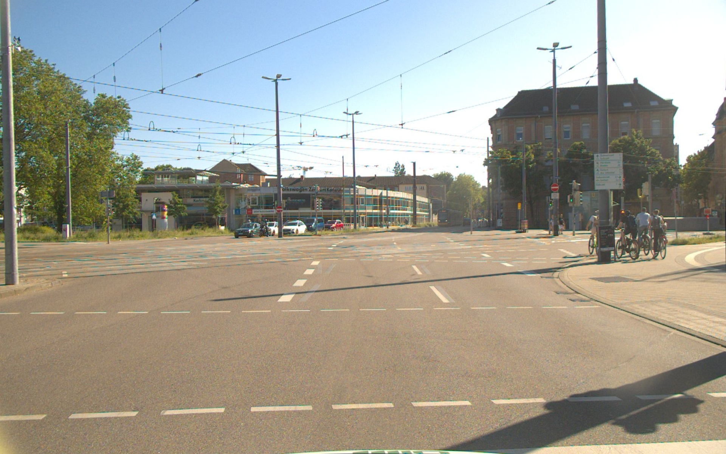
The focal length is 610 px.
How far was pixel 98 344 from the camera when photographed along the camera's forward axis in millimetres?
7724

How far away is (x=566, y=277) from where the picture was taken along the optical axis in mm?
17163

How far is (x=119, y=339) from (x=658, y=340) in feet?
23.8

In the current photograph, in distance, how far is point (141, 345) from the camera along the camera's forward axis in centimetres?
772

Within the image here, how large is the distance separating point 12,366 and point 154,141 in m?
25.0

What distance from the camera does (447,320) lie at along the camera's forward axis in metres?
9.80

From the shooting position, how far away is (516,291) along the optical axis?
14048mm

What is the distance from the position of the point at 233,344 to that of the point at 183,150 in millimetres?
27999

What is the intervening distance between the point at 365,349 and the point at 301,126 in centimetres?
2702

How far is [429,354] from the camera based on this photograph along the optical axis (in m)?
7.22

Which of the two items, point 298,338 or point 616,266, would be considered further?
point 616,266

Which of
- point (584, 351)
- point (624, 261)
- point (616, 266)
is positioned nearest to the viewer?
point (584, 351)

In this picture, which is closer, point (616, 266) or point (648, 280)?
point (648, 280)

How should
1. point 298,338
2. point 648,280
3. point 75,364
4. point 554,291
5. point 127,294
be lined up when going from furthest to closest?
point 648,280
point 554,291
point 127,294
point 298,338
point 75,364

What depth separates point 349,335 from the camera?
328 inches

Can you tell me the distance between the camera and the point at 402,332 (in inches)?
341

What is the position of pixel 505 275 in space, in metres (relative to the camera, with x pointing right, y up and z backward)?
(3.95, -1.43, -17.69)

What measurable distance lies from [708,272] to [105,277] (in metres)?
16.2

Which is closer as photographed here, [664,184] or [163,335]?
[163,335]

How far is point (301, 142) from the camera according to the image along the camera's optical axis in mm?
33496

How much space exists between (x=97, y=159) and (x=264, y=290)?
68421 mm

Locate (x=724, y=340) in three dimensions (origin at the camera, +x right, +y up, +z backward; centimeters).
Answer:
(474, -149, -814)

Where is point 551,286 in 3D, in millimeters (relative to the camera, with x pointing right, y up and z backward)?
(4520, -1482, -15103)
